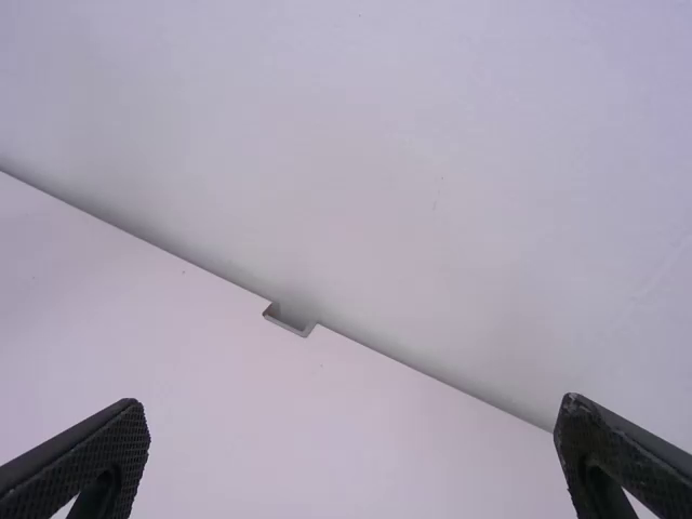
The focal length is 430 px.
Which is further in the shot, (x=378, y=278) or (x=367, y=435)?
(x=378, y=278)

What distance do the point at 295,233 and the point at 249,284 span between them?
0.123m

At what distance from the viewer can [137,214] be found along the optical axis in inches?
23.97

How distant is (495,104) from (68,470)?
1.257ft

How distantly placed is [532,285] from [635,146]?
0.154 m

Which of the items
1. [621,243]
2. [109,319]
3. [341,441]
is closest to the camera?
[621,243]

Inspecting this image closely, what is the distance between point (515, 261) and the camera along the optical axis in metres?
0.423

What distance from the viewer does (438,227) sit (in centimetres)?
43.8

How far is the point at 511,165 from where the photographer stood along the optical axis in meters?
0.382

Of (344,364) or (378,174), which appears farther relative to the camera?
(344,364)

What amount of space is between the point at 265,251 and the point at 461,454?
1.077ft

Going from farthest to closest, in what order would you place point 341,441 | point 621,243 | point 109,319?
1. point 109,319
2. point 341,441
3. point 621,243

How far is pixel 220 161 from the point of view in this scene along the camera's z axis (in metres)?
0.508

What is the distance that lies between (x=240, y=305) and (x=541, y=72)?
1.338 feet

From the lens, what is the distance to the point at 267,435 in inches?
16.01

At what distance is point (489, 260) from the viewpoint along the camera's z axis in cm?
43.3

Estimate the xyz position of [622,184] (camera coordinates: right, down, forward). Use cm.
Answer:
(23.2, -6.8, 35.5)

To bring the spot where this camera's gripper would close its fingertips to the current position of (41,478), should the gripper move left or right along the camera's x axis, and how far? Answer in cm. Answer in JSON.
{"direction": "left", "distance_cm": 4.7}

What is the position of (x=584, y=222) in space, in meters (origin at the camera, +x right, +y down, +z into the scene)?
(0.214, -0.038, 0.380)

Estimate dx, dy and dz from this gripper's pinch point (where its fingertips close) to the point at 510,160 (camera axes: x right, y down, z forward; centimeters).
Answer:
(14.6, -12.8, 28.5)

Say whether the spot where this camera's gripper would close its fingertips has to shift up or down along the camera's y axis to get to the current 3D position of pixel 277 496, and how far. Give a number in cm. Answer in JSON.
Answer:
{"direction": "down", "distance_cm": 16.6}

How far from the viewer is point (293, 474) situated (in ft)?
1.252

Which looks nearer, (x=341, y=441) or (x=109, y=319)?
(x=341, y=441)

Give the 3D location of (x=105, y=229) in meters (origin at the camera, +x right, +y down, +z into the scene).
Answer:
(-0.340, -0.049, 0.592)

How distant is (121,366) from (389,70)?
39.1 cm

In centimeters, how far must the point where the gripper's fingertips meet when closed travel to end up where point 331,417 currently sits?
36.4

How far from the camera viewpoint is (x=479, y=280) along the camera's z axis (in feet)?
1.470
